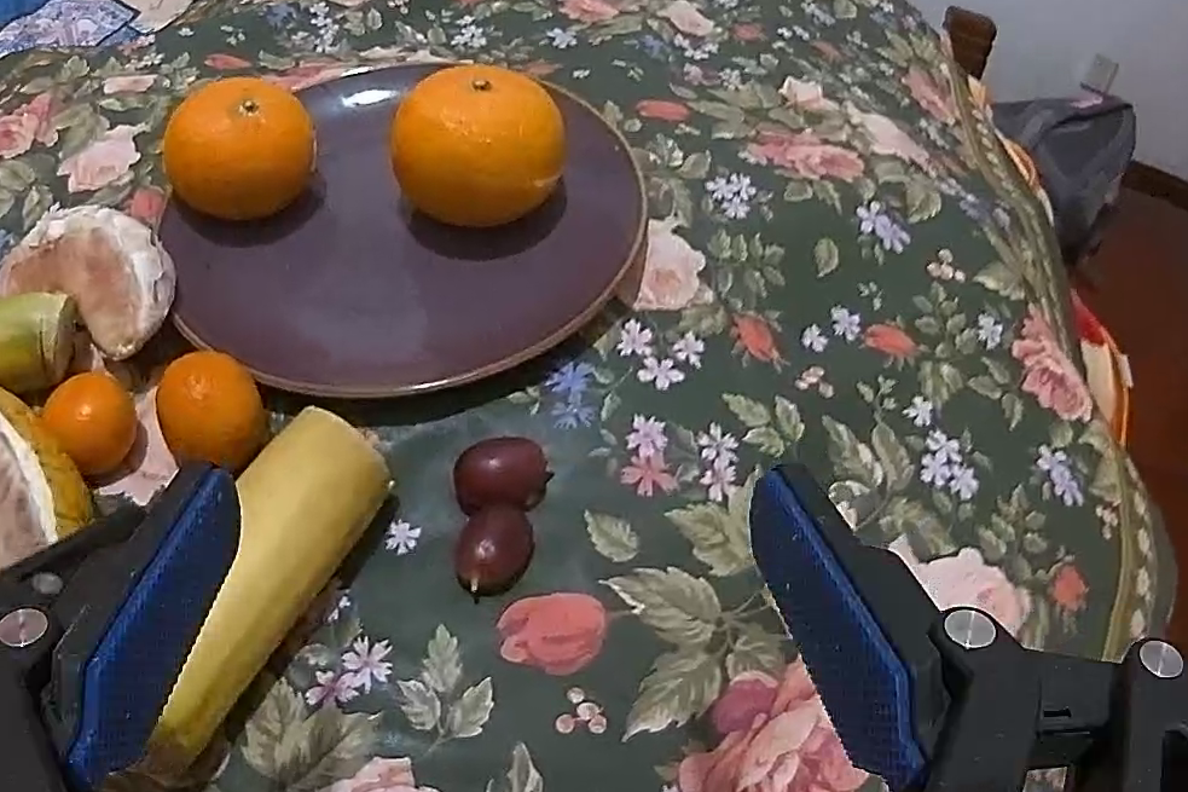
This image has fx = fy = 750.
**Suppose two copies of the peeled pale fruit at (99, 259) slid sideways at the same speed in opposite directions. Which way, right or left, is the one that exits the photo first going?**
left

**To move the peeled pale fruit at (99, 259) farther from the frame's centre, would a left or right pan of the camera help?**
right

